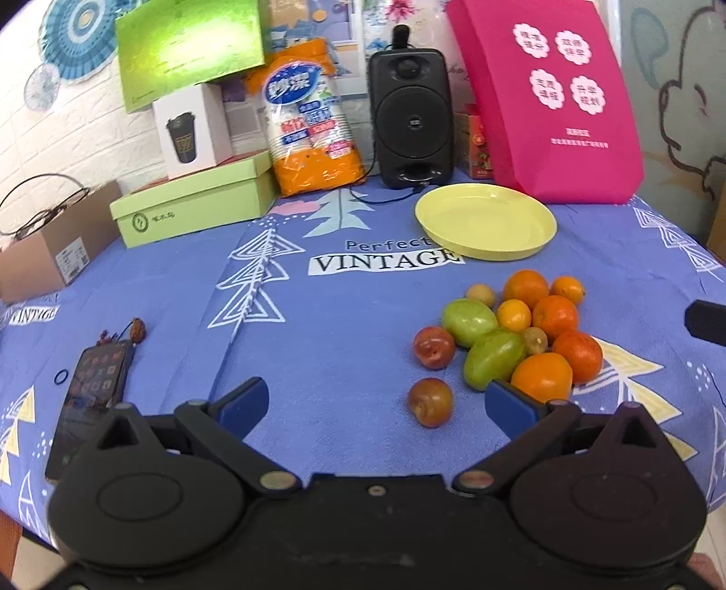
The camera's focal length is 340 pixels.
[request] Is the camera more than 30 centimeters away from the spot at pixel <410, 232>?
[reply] yes
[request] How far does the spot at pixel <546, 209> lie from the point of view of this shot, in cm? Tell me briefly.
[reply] Estimated at 40.9 centimeters.
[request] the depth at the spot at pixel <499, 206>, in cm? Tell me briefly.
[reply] I'd estimate 46.0 centimeters.
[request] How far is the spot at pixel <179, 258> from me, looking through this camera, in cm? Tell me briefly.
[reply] Looks like 42.7 centimeters.
